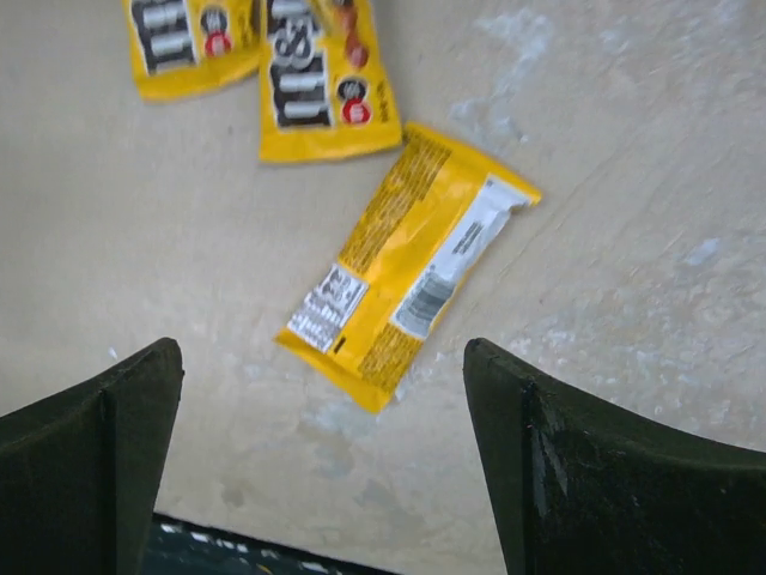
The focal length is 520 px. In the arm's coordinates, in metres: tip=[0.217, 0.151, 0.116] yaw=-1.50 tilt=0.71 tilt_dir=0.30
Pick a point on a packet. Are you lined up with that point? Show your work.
Packet: pixel (358, 328)
Spot straight below the gripper: (363, 288)
Offset right in the image ≈ -0.002 m
Offset up in the image ≈ -0.020 m
Image right, in the arm's axes = (cos(yaw), sin(yaw)) = (cos(-1.50), sin(-1.50)) = (0.071, -0.997)
Image up, in the arm's axes = (-sin(yaw), cos(yaw)) = (0.997, 0.071)
Move = offset right * image right + offset up * image up = -0.002 * (0.071, -0.997) + (-0.020) * (0.997, 0.071) = (-0.020, 0.001) m
New position = tip + move = (0.217, 0.151) + (-0.020, 0.001) = (0.197, 0.152) m
Length of the move = sqrt((-0.020)^2 + 0.001^2) = 0.02002 m
Lined up (within 0.02 m)? 0.02002 >= 0.02, so no
